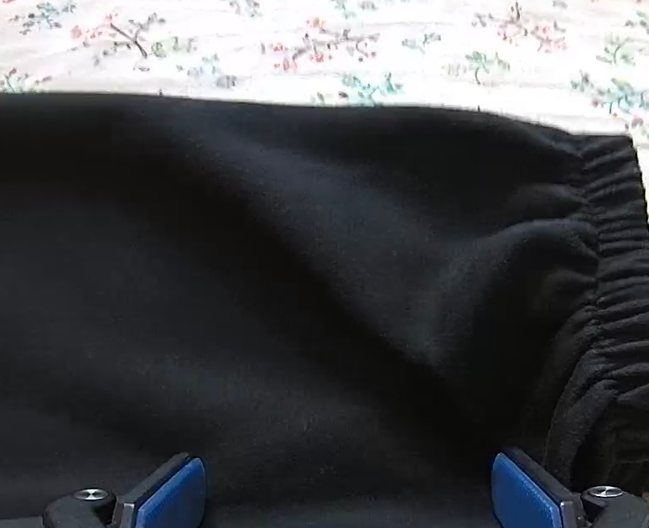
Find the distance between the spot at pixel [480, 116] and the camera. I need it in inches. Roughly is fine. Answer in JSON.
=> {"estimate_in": 8}
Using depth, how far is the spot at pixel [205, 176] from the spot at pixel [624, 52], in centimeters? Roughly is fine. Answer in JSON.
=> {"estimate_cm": 25}
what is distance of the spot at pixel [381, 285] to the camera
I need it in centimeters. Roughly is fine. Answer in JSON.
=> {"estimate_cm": 18}
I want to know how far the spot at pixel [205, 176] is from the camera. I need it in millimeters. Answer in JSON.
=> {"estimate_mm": 205}
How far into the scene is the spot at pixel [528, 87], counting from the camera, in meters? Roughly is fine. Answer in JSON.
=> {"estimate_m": 0.28}
